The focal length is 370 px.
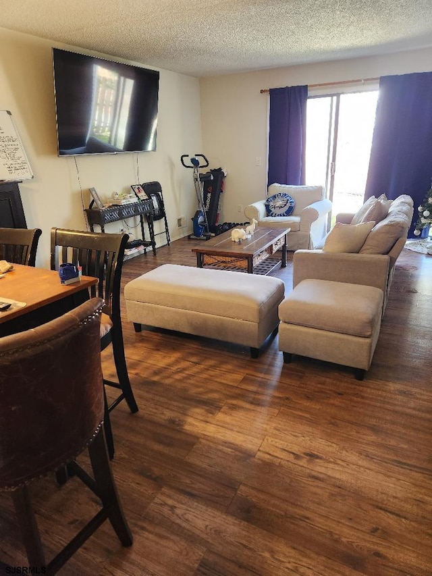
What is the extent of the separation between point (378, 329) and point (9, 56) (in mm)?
3905

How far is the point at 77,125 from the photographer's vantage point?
3910 millimetres

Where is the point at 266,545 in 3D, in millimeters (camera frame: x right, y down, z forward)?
(186, 941, 1358)

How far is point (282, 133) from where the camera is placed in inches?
227

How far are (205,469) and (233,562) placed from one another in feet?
1.39

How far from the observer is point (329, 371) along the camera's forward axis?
239 cm

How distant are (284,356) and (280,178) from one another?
13.6 ft

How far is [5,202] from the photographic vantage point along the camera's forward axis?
3338 millimetres

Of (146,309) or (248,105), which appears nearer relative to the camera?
(146,309)

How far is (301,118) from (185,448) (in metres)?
5.23

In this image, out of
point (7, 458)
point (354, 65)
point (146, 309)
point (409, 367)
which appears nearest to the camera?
point (7, 458)

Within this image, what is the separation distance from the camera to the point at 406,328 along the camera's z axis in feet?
9.47

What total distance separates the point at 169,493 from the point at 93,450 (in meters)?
0.52

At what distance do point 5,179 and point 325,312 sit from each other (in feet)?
10.1

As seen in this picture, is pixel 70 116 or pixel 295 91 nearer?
pixel 70 116

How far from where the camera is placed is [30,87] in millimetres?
3594

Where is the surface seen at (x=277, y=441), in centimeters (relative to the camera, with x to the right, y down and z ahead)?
(30, 76, 183)

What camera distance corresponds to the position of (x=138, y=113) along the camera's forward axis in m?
4.75

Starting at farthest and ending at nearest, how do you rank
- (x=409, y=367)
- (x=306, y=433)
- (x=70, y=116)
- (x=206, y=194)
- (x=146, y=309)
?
(x=206, y=194) > (x=70, y=116) > (x=146, y=309) > (x=409, y=367) > (x=306, y=433)

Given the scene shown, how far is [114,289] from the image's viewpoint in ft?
5.78

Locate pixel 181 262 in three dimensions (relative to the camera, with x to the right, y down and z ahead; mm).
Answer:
(-454, -335, 4867)

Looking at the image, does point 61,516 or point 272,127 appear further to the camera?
point 272,127

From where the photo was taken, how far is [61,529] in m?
1.44
